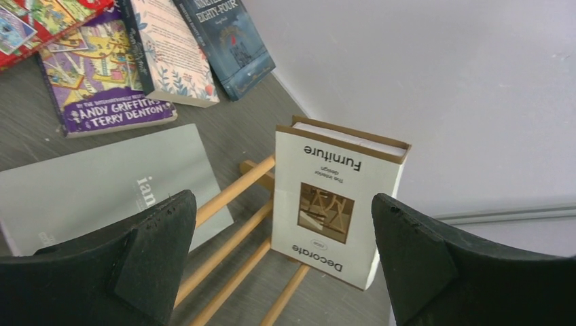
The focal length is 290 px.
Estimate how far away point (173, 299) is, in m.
0.121
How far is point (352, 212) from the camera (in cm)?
36.8
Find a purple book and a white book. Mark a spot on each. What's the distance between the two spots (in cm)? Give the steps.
Purple book: at (102, 104), depth ≈ 34.5 cm
White book: at (339, 162), depth ≈ 34.1 cm
Difference across the image ≈ 28.7 cm
Depth difference = 34.5 - 34.1 = 0.4 cm
Distance = sqrt(difference across the image^2 + depth difference^2) = sqrt(28.7^2 + 0.4^2) = 28.7 cm
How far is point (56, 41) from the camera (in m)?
0.322
